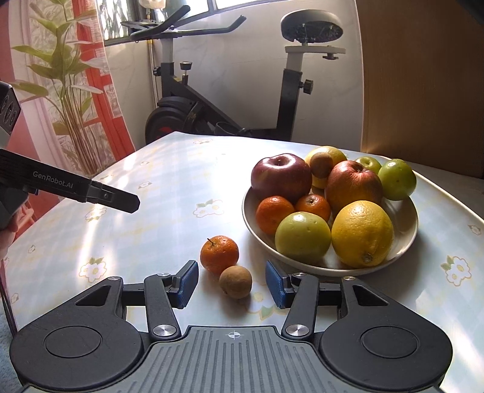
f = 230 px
If a tracker's offset is estimated x minus true x (rightward positive), and it put the estimate on the potted plant when the truth was the loose mandarin near (219,254), is the offset positive or negative?
Answer:
Negative.
If the image were rotated 180 degrees in its own plane, which side of the potted plant would the small brown fruit near (235,282) be on, left or right?
Answer:
Left.
Which side should I shove the cream oval bowl near (405,212) from, left or right, so it slides out of the frame across the more distant side edge?
Answer:
Right.
Where would you grab the cream oval bowl near (405,212), its left or right side, to pull it out toward the nearest side edge of the image?
Answer:
Right.
